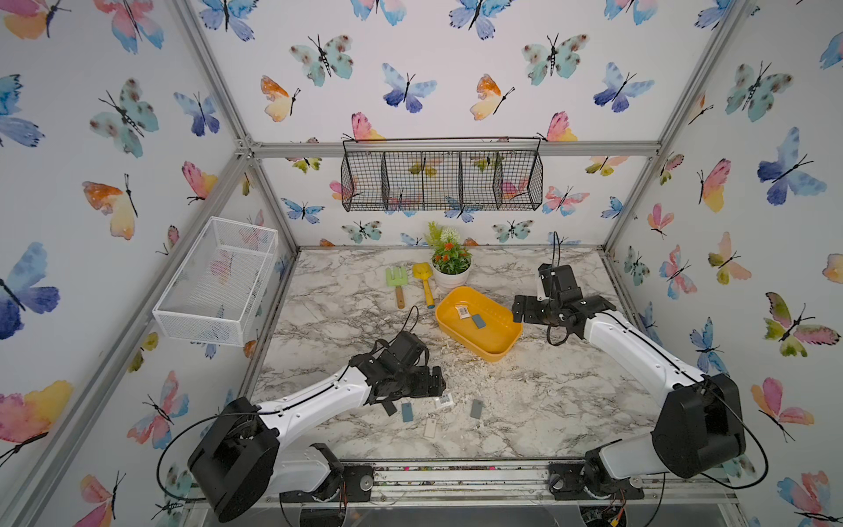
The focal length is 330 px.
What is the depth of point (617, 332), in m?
0.55
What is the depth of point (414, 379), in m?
0.73
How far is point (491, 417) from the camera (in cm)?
85.5
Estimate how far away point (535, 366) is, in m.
0.94
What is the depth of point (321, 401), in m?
0.51
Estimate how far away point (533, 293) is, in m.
1.11
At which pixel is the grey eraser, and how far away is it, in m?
(476, 412), 0.861 m
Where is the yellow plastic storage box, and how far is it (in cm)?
(502, 328), 100.2 cm
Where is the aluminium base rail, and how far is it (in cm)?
(401, 484), 76.6 cm
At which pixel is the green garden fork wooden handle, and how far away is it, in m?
(397, 278), 1.146 m
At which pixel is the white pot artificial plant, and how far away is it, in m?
(451, 271), 1.014 m
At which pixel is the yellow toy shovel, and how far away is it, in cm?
(423, 271), 113.5 cm
